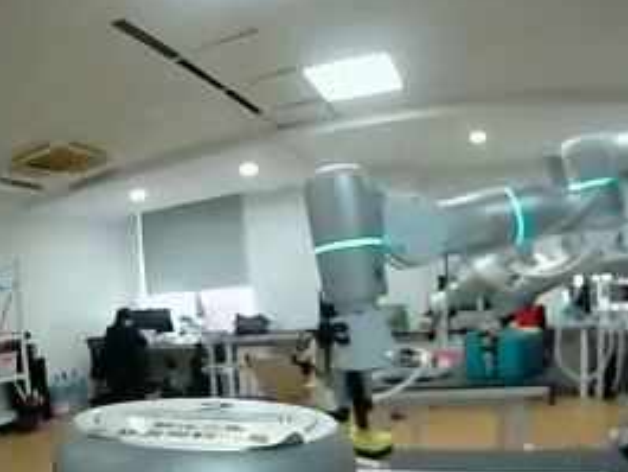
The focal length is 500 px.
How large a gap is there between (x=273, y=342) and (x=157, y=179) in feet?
6.95

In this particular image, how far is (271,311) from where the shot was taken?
5.53 meters

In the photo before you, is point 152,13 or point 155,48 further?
point 155,48

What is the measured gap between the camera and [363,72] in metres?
3.43

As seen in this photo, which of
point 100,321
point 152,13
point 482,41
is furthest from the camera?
point 100,321

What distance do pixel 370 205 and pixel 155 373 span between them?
5.36 meters

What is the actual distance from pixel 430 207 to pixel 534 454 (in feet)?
1.63

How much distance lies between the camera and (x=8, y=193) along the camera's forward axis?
4635 mm

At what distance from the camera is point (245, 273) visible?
5.62 metres

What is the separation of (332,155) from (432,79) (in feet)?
5.23

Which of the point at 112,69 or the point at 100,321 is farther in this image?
the point at 100,321

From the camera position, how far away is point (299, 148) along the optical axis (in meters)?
4.73

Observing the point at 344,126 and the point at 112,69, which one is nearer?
the point at 112,69

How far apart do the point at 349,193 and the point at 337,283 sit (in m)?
0.13

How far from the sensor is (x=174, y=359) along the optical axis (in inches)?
215.15

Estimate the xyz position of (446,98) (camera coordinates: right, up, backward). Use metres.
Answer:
(1.133, 1.180, -4.032)

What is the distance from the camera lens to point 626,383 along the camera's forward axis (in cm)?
407.5

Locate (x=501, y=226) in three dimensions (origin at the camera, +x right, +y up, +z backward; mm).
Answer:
(313, 28, -802)

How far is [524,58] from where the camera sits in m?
3.25

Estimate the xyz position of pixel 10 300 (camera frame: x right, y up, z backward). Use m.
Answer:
(-3.139, -0.561, -4.524)

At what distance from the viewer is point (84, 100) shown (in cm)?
322.3

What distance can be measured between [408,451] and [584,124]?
169.90 inches

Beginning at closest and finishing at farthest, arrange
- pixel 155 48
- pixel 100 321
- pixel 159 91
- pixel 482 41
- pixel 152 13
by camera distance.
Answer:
1. pixel 152 13
2. pixel 155 48
3. pixel 482 41
4. pixel 159 91
5. pixel 100 321
